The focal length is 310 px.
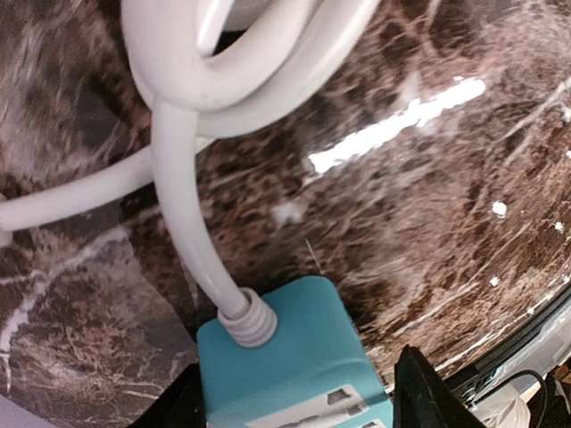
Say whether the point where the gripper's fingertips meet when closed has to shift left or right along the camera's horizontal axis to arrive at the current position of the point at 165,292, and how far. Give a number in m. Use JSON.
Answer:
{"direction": "left", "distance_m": 0.035}

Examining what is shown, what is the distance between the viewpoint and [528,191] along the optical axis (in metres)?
0.097

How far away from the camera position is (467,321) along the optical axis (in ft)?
0.456

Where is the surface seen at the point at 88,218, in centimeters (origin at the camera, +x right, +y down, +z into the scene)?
(-4.6, 0.1, 6.5)

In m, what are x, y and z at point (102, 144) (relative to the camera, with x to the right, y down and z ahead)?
(-0.038, -0.015, 0.057)

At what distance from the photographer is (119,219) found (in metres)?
0.067

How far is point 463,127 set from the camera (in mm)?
75

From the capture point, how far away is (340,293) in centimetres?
9.8

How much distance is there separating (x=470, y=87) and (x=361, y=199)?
0.046 metres

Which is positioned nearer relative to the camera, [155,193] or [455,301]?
[155,193]

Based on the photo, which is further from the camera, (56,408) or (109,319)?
(56,408)

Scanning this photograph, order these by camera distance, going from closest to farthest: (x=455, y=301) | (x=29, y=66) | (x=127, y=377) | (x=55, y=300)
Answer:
1. (x=29, y=66)
2. (x=55, y=300)
3. (x=127, y=377)
4. (x=455, y=301)

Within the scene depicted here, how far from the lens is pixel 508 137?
0.081 metres

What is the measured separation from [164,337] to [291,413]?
0.048 m

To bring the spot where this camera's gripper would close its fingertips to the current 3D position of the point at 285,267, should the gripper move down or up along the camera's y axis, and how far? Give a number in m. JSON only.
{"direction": "up", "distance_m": 0.039}

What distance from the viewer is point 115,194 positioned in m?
0.061

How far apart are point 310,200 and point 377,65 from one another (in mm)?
37

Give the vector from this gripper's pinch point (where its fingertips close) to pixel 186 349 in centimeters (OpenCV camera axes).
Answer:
(-3.4, -0.7, 0.5)

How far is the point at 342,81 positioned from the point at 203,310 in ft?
0.243

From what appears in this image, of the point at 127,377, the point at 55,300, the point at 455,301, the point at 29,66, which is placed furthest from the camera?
the point at 455,301

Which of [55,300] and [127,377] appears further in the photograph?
[127,377]

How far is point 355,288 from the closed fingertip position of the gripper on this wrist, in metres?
0.038

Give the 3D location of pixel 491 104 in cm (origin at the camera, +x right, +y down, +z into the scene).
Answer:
(6.4, -3.3, 7.3)

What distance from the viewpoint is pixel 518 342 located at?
0.665 ft

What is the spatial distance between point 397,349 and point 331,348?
0.082 metres

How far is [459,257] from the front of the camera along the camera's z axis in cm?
10.5
